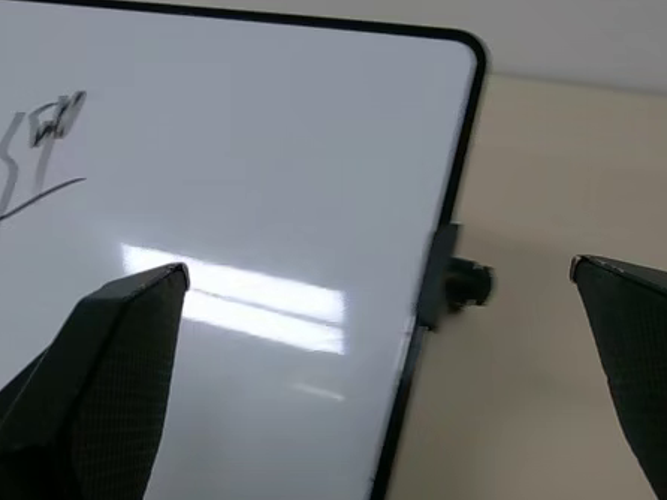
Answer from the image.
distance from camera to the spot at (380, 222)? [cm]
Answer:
approximately 20.2cm
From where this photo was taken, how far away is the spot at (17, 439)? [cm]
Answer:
approximately 5.8cm
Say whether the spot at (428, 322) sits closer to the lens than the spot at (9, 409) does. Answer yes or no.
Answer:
no
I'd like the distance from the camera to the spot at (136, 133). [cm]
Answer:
approximately 22.9cm
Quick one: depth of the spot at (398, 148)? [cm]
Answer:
approximately 20.9cm
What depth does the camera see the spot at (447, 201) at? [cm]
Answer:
approximately 20.1cm
